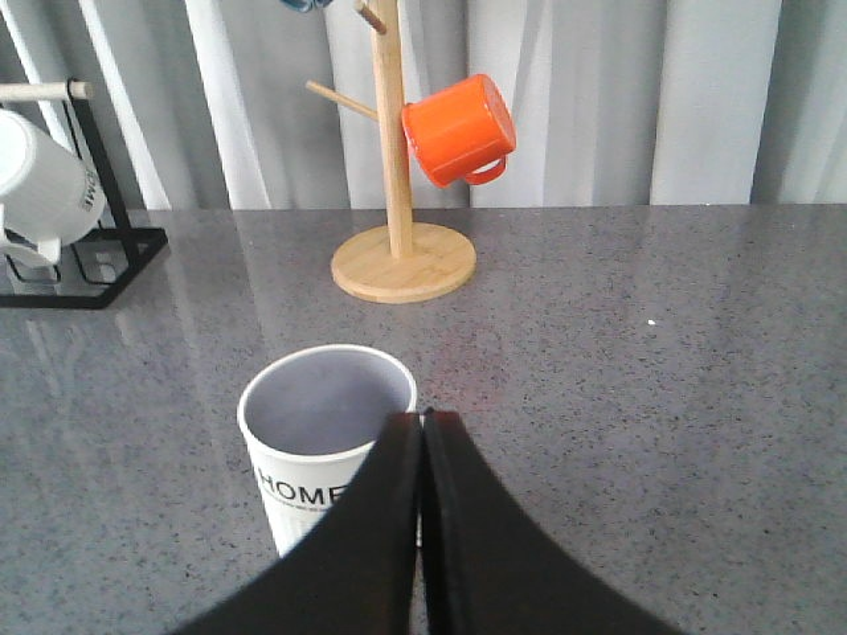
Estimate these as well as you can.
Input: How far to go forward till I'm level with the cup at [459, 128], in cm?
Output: 41.6 centimetres
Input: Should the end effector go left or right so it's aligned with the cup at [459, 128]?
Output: right
